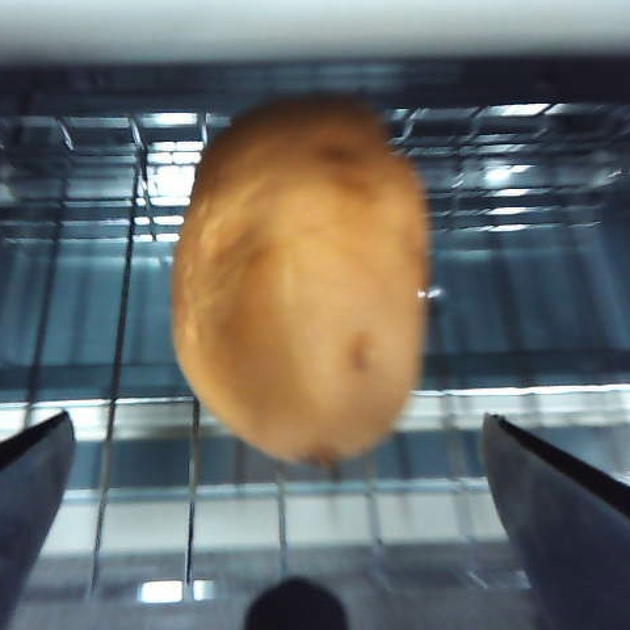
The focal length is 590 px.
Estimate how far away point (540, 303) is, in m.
0.234
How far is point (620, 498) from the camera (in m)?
0.071
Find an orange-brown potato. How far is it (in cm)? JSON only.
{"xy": [303, 276], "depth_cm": 12.1}
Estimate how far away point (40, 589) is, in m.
0.075
